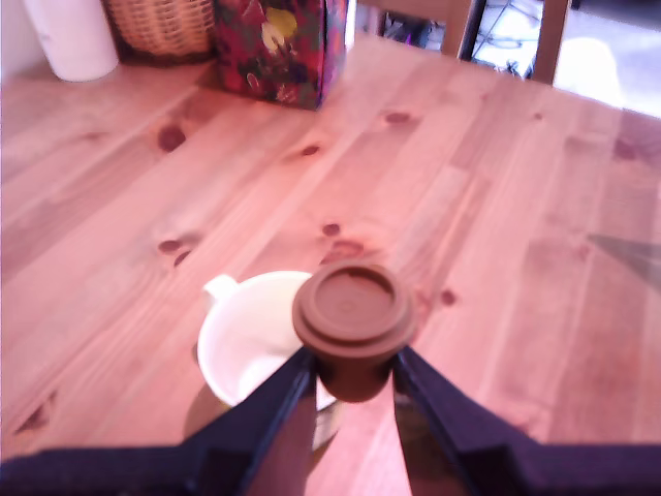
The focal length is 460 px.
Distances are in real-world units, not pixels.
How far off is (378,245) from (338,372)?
0.878 ft

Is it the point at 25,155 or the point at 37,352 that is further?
the point at 25,155

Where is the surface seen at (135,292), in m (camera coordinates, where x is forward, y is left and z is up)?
(0.338, 0.143, -0.030)

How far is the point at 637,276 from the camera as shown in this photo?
369 mm

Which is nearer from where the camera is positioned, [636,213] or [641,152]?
[636,213]

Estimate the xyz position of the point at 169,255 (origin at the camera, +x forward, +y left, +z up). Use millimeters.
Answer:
(360, 126, -3)

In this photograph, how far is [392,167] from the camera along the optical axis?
440 millimetres

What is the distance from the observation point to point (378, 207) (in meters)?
0.405

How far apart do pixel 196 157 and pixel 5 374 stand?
231 millimetres

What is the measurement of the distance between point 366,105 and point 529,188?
19.0 cm

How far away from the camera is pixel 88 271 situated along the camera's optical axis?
34.7 cm

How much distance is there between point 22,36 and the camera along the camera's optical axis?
19.33 inches

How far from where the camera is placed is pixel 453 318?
33.7cm

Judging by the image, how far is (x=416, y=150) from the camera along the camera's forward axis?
1.502ft

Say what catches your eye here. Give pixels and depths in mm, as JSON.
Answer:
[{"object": "coffee capsule", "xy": [354, 329], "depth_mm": 107}]

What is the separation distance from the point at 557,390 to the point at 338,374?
24.6 cm

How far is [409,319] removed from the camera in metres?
0.111

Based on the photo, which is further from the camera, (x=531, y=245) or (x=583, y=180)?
(x=583, y=180)
